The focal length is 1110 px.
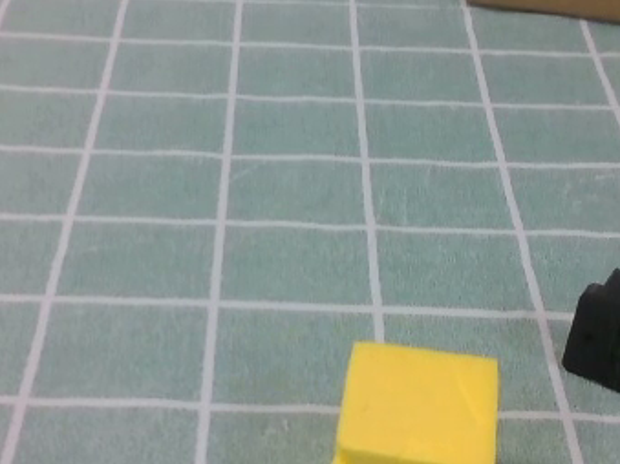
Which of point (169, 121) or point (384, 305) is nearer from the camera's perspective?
point (384, 305)

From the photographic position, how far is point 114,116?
40.7 centimetres

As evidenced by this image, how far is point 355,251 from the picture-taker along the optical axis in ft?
1.15

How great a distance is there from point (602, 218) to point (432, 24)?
0.14m

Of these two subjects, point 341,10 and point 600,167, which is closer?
point 600,167

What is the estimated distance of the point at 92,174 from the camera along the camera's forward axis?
1.236 feet

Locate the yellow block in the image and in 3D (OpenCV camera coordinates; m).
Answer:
(414, 450), at (0.023, 0.047, 0.238)

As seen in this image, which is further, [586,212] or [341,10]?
[341,10]

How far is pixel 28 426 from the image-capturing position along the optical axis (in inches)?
11.17

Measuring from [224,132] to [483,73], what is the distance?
0.11m

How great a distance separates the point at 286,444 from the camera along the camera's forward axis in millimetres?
282

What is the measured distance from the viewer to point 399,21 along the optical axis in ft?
1.57

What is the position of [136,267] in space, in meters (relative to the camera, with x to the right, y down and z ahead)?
(-0.053, 0.011, 0.338)

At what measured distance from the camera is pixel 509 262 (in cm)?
34.8

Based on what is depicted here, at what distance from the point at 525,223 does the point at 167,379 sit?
0.440 ft

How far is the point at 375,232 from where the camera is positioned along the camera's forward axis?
0.36 meters

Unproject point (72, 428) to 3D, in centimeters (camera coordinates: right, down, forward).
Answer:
(-6.1, 5.1, 28.4)
